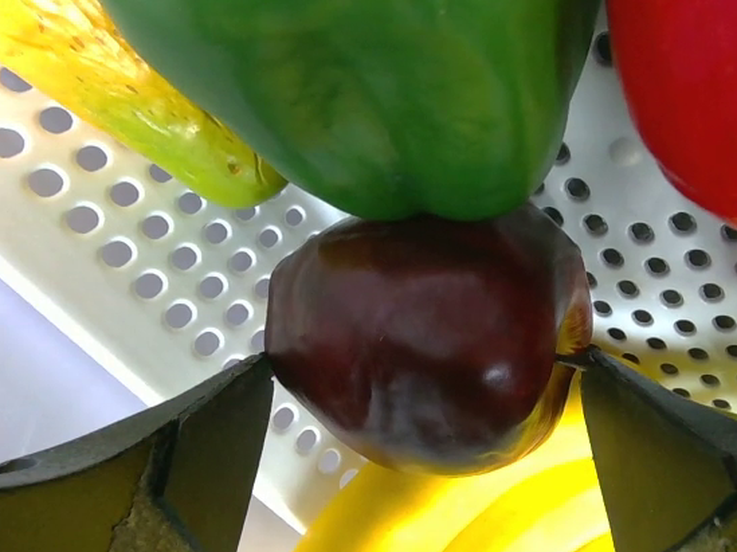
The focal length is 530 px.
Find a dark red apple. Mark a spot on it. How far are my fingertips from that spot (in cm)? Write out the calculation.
Where the fingertips would meet: pixel (427, 360), depth ≈ 14.9 cm
Dark red apple: pixel (418, 329), depth ≈ 10.2 cm
Ahead = object depth - fingertip depth = 10.2 - 14.9 = -4.7 cm
Right of the fingertips ≈ -0.1 cm
Down from the fingertips ≈ -1.2 cm
Straight-line distance = √(ahead² + right² + down²) = √((-4.7)² + (-0.1)² + (-1.2)²) = 4.9 cm
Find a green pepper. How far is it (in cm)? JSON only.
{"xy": [403, 92], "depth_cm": 7.3}
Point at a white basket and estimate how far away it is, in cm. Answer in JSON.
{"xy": [117, 253], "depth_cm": 14.2}
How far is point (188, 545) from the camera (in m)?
0.10
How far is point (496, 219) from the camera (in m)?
0.11
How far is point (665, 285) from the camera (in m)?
0.15
